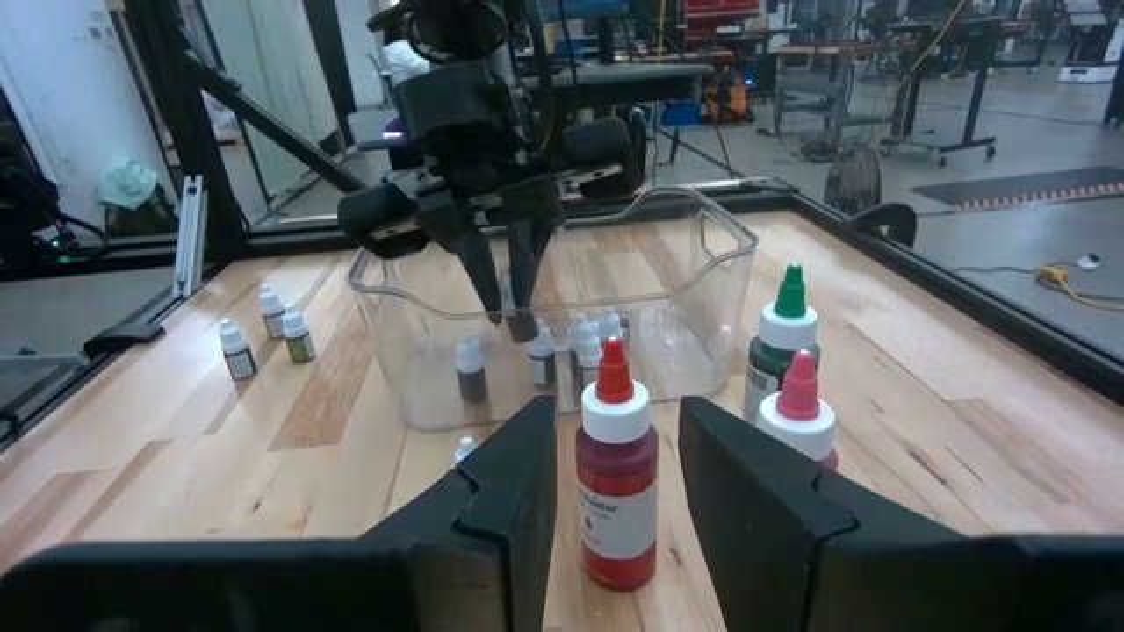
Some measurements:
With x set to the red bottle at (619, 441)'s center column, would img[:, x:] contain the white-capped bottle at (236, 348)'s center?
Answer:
No
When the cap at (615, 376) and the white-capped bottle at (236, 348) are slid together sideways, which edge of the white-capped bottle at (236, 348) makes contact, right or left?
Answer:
Right
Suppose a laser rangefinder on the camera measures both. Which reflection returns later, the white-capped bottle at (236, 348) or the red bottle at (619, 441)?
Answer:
The white-capped bottle
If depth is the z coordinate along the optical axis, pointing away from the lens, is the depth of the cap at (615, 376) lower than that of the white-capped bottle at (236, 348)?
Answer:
Yes
